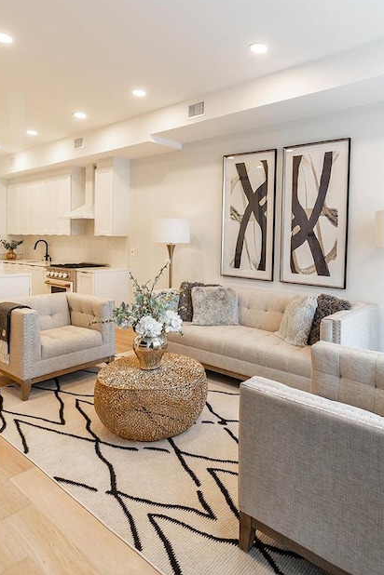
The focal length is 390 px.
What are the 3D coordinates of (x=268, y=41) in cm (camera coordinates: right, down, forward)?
(61, -194, 284)

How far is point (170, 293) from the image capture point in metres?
3.39

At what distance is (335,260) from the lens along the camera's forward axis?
3.75 meters

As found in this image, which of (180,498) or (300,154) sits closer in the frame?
(180,498)

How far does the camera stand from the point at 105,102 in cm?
447

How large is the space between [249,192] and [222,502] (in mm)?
3195

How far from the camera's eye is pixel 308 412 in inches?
55.9

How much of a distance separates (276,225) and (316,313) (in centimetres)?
124

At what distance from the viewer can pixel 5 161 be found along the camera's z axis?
7960 mm

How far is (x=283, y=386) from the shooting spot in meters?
1.64

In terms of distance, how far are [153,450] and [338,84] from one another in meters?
3.09

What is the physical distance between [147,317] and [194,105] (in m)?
2.68

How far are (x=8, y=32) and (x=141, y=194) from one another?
3.07m

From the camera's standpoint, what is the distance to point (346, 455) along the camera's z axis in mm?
1333

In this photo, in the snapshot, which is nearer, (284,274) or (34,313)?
(34,313)

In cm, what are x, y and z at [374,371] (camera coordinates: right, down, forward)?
(91, 41, 191)

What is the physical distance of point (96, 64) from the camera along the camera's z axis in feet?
11.3

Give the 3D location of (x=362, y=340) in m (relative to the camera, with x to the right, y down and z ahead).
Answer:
(1.43, 0.44, 3.19)

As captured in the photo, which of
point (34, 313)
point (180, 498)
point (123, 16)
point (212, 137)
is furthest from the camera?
point (212, 137)

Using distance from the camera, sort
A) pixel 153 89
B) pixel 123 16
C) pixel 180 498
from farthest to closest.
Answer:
pixel 153 89, pixel 123 16, pixel 180 498

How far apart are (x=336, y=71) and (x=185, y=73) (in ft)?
4.57

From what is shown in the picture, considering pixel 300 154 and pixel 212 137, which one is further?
pixel 212 137

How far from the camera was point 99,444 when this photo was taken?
274cm
